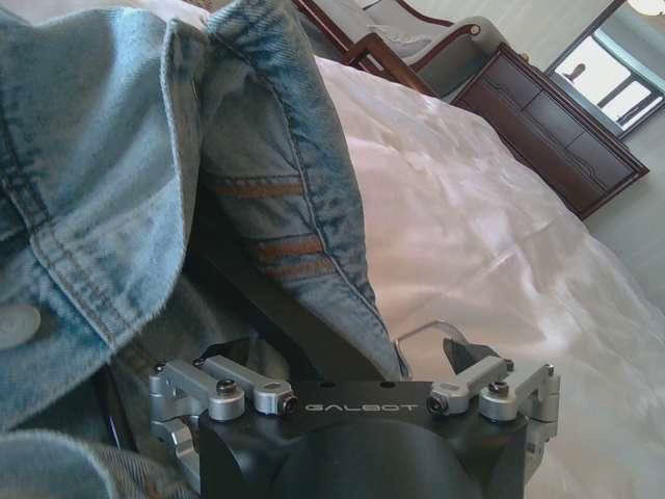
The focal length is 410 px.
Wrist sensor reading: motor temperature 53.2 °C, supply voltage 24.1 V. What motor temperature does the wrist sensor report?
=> The wrist sensor reports a motor temperature of 53.2 °C.
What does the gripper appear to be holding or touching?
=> A black clothes hanger
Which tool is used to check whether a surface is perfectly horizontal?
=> A spirit level
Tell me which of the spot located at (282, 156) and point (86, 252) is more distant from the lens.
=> spot located at (282, 156)
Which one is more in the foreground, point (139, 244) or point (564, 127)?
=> point (139, 244)
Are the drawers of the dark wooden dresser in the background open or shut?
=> Shut
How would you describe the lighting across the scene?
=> The lighting is soft and uneven, with the bed covering brighter than the shaded folds of the denim.
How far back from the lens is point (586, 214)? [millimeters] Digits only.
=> 2402
